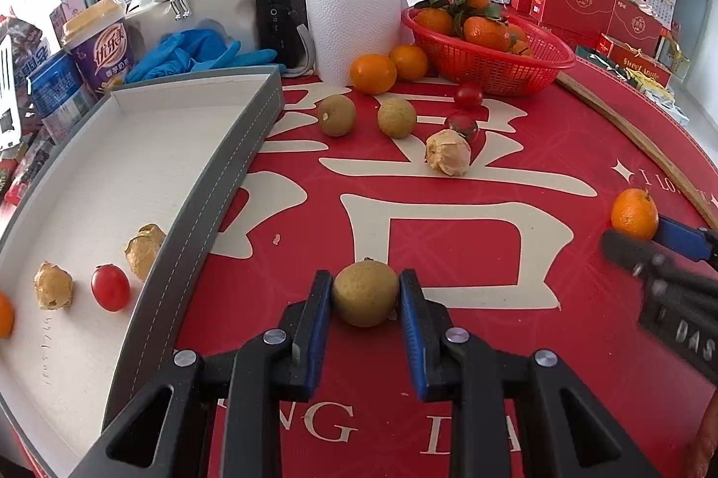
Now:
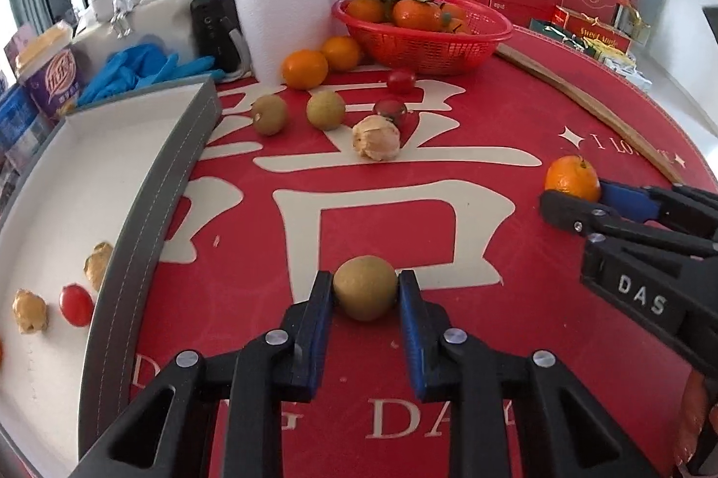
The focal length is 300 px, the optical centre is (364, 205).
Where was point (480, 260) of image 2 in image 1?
[541, 284]
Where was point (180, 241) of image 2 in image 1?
[235, 234]
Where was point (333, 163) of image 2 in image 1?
[402, 172]
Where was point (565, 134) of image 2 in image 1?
[617, 167]
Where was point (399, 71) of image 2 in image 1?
[467, 87]
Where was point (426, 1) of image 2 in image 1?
[497, 20]
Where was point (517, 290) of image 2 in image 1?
[572, 316]
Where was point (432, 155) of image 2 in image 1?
[498, 175]
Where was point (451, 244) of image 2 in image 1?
[516, 266]
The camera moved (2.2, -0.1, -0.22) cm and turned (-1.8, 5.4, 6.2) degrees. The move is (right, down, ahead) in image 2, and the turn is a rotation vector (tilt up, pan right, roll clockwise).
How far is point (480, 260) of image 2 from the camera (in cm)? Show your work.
Same point in image 1: (541, 284)
Lens distortion: too large to triangulate
Depth ≈ 13.5 cm
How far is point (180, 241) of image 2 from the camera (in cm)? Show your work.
Same point in image 1: (235, 234)
Lens distortion: too large to triangulate
Depth ≈ 14.2 cm
